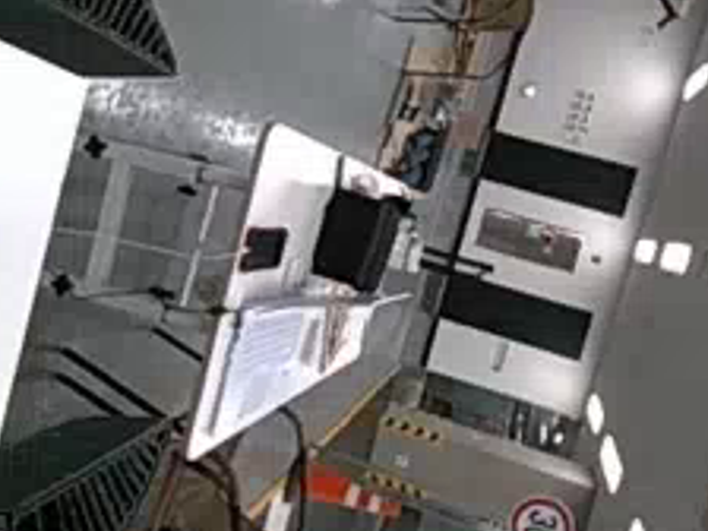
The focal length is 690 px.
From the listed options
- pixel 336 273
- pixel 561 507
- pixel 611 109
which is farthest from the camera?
pixel 611 109

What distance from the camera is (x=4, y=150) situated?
53.6cm

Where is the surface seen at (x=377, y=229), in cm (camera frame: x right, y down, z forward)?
(5.5, -7.9, 148.0)

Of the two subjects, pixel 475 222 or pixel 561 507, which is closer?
pixel 561 507

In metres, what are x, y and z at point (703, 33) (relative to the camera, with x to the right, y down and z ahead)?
(4.521, -3.011, 8.369)

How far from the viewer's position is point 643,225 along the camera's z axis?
8766 millimetres

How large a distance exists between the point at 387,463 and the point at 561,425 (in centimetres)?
286.5

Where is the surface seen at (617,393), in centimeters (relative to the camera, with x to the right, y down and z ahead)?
(296.0, 143.8, 745.2)

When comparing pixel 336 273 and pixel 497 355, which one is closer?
pixel 336 273

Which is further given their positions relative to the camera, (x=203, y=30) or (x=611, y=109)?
(x=611, y=109)

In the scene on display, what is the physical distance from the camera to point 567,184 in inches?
353.15

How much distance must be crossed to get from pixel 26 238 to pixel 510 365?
9150 mm

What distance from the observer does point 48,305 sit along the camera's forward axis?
6.087 feet

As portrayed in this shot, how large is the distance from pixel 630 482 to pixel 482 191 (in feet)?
14.637

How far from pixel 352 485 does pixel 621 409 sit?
3608 mm

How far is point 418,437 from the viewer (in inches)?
304.42

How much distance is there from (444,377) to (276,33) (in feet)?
24.681

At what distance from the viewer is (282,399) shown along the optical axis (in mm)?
1600

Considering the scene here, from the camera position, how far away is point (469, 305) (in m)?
9.356

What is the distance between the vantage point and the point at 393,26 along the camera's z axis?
3979 millimetres

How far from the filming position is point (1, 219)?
0.554m

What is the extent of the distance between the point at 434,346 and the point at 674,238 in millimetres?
3694

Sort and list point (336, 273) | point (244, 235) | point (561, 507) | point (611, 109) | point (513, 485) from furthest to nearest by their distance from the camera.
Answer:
point (611, 109) > point (513, 485) > point (561, 507) > point (336, 273) > point (244, 235)
